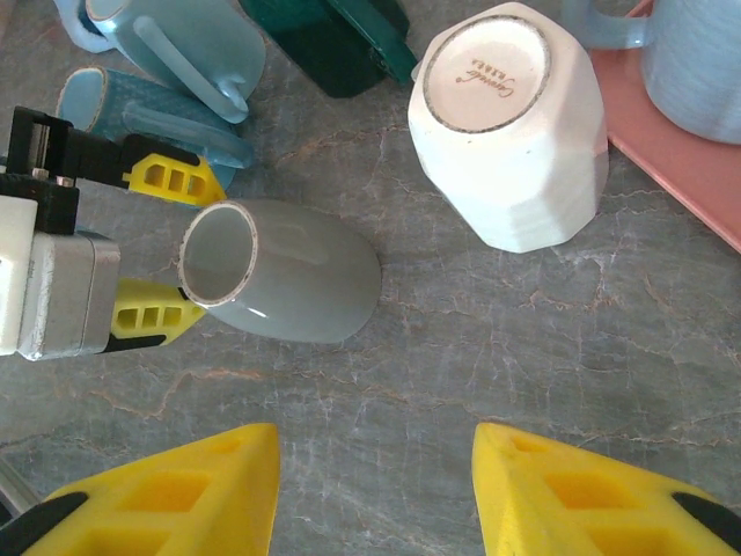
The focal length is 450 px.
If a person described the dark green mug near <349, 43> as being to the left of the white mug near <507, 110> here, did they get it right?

Yes.

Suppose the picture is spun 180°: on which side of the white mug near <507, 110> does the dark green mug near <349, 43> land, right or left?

Right.

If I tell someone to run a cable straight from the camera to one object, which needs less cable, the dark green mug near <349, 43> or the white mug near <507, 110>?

The white mug.

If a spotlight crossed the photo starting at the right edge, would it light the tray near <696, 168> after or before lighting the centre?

Before.

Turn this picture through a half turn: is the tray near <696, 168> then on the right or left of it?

Left.

